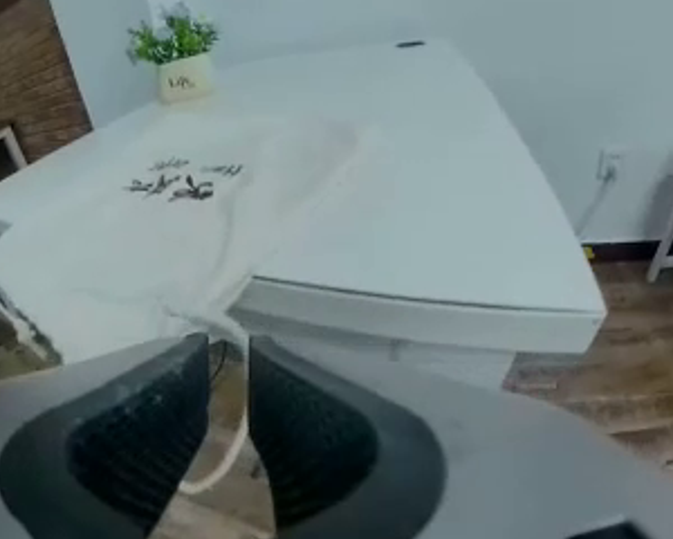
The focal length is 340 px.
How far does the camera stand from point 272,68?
2.161 feet

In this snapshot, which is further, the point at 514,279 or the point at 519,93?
the point at 519,93

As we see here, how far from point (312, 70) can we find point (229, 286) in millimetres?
553

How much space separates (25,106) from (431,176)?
193.7cm

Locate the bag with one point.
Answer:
[169, 196]

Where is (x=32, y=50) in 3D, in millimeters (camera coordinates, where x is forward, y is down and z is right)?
(869, -907, -1304)

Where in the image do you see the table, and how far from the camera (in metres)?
(438,221), 0.194 metres

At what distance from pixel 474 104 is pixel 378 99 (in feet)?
0.365

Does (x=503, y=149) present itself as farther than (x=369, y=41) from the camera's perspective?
No

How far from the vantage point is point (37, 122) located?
45.09 inches

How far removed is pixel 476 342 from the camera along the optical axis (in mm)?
162

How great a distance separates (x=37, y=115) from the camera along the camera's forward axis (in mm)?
1116

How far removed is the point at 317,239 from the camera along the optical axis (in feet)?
0.631

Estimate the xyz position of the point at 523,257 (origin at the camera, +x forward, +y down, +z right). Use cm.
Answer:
(16.7, -0.2, 9.0)

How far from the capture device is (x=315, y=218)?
20.6 centimetres

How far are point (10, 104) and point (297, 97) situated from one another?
186.3cm

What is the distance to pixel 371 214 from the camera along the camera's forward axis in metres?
0.206

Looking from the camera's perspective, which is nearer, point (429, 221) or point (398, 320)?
point (398, 320)

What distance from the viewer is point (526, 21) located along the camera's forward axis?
28.48 inches
